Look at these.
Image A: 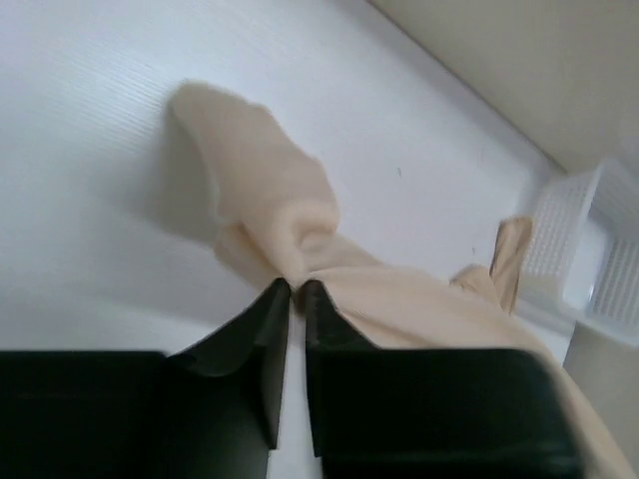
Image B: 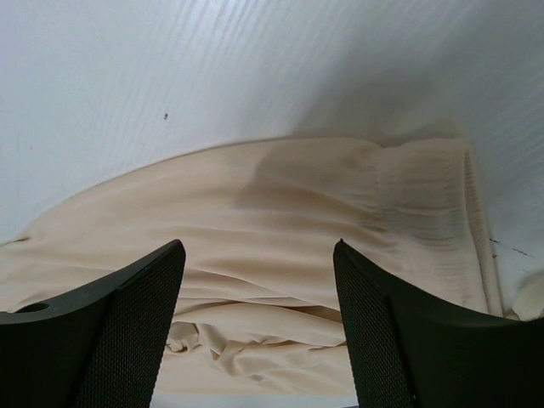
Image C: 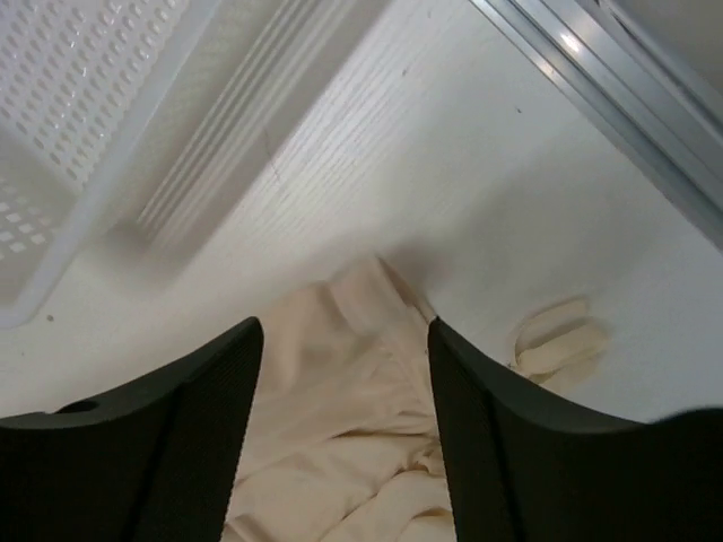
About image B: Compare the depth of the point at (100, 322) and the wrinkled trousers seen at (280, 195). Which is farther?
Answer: wrinkled trousers seen at (280, 195)
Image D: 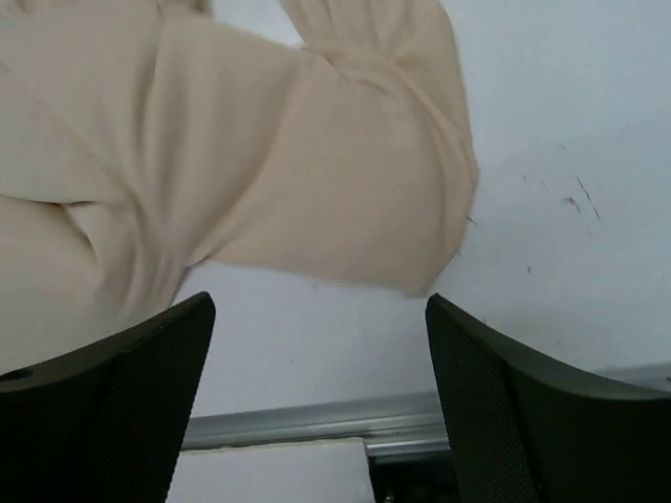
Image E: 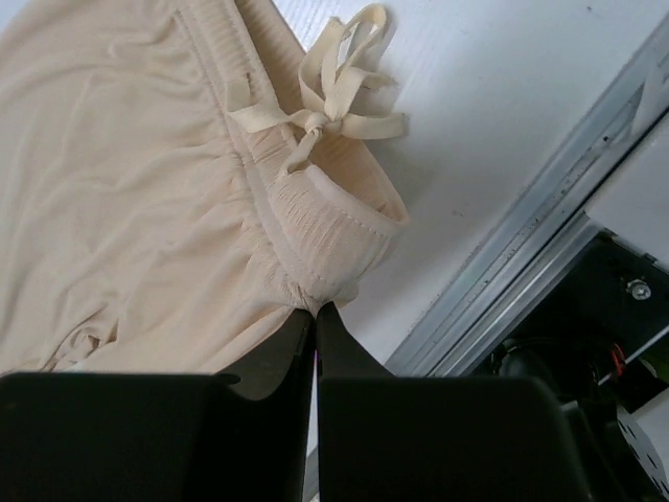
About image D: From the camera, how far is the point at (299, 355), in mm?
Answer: 341
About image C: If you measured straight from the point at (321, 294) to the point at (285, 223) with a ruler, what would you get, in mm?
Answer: 56
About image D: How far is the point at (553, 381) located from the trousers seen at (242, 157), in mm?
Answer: 288
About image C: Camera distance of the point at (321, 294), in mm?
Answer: 316
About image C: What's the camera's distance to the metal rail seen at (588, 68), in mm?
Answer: 243
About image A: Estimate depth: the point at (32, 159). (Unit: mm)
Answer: 347
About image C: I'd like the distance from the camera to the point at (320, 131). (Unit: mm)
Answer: 282
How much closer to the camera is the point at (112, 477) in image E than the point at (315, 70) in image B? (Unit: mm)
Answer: 105
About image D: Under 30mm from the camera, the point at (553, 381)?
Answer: No
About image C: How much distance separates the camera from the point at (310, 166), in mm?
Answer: 290
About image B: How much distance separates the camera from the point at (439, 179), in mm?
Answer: 147
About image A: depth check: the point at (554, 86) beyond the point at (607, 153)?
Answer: No
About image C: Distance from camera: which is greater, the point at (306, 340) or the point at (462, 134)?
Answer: point at (306, 340)
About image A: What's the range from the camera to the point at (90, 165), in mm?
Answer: 369
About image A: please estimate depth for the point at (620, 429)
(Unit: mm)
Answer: 759
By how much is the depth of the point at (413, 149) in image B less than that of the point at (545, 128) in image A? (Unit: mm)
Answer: 472
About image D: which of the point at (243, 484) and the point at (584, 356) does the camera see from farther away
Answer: point at (243, 484)
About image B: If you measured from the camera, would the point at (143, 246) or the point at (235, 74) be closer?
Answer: point at (235, 74)
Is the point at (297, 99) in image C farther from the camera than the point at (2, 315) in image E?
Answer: No
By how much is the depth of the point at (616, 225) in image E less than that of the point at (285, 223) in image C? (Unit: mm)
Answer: 66
